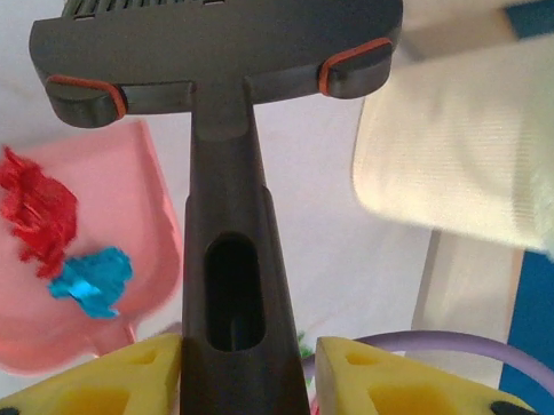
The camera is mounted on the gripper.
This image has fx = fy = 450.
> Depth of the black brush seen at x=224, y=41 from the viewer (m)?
0.148 metres
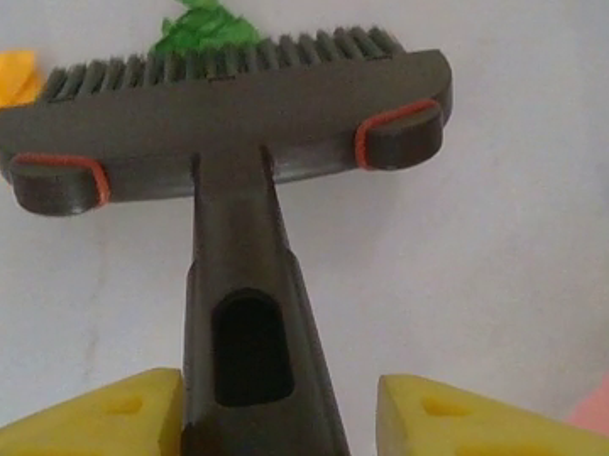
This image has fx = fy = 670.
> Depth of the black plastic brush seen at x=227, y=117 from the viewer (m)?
0.183 metres
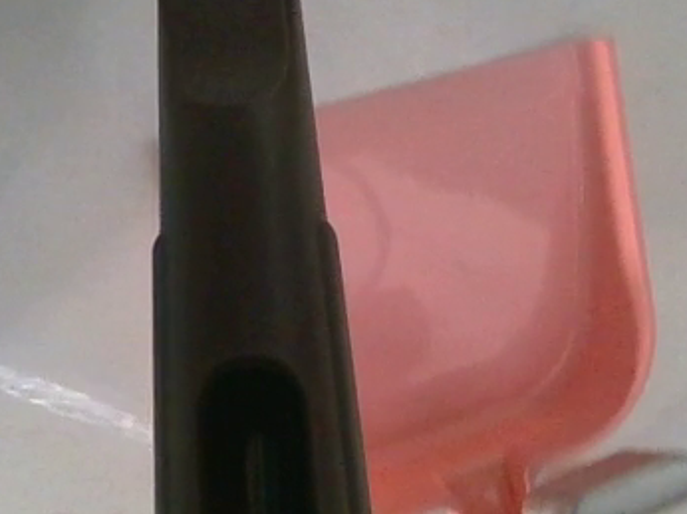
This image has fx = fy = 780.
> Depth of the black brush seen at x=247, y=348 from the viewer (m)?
0.087 metres
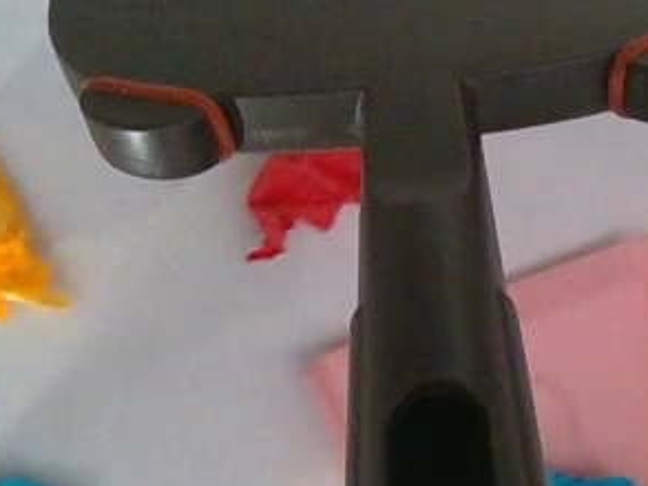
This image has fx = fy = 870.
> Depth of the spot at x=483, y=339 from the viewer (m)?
0.105 metres
